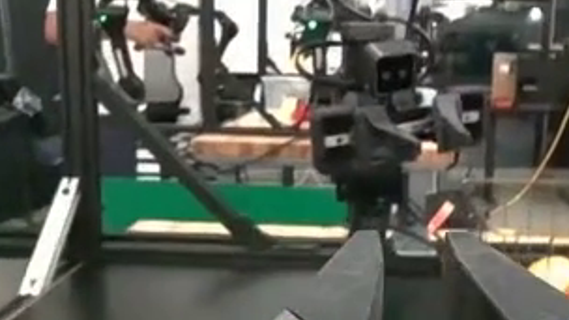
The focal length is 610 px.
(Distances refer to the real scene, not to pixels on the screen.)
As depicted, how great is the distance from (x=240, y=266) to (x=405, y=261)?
0.674 feet

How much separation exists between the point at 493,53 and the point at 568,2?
65.4 centimetres

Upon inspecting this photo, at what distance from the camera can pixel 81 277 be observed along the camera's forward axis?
29.53 inches

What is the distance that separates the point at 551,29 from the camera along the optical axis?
402.4cm

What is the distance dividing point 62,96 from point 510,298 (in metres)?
0.756

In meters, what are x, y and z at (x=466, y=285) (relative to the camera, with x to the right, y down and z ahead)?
(0.026, 0.018, 0.085)

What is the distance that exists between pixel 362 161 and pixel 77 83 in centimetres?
37.5

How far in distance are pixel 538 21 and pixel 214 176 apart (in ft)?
10.038

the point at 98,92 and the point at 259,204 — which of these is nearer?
the point at 98,92

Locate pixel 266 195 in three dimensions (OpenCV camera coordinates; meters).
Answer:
(-0.041, 0.096, 1.688)

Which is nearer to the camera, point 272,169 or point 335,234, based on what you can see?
point 335,234

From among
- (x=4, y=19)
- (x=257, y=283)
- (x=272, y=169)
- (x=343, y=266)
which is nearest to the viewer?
(x=343, y=266)

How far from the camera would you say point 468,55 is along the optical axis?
4123mm

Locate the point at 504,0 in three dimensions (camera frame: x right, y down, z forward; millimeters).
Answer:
(1559, -1129, 4136)

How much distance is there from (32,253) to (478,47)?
379.4 centimetres

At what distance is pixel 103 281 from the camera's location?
0.733 m

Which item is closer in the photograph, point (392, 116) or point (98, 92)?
point (392, 116)

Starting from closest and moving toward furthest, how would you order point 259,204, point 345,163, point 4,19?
point 345,163 → point 259,204 → point 4,19

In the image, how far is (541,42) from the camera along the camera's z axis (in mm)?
4003

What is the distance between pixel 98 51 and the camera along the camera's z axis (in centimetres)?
76.2

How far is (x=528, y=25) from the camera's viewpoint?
400.9cm

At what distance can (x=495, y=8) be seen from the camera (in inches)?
159.72

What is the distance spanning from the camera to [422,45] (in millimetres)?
630
